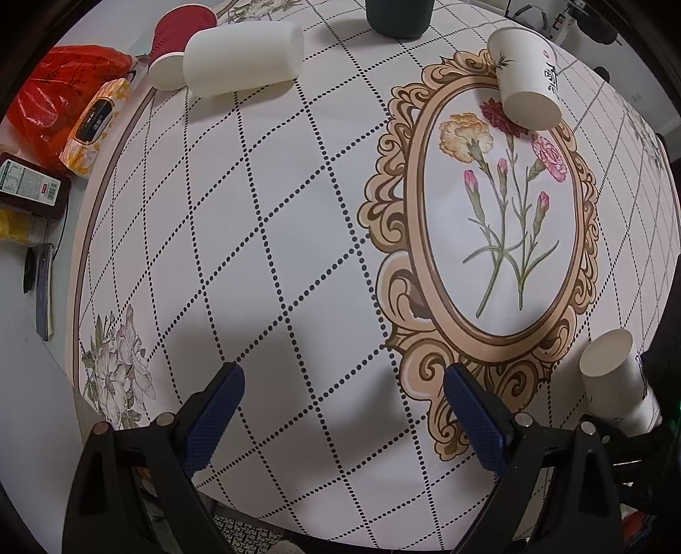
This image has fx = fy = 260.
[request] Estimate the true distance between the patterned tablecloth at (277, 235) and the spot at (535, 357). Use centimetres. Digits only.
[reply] 20.4
